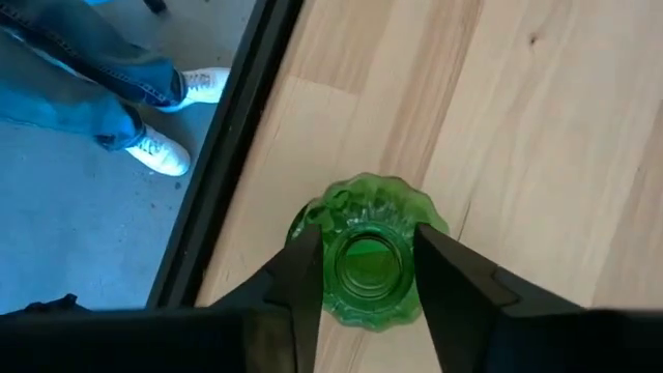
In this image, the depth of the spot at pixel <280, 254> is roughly 8.3 centimeters.
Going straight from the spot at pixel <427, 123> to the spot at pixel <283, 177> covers 8.3 centimeters.
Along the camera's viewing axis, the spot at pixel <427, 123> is 17.8 centimeters out.
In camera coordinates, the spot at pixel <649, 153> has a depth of 16.2 centimeters.
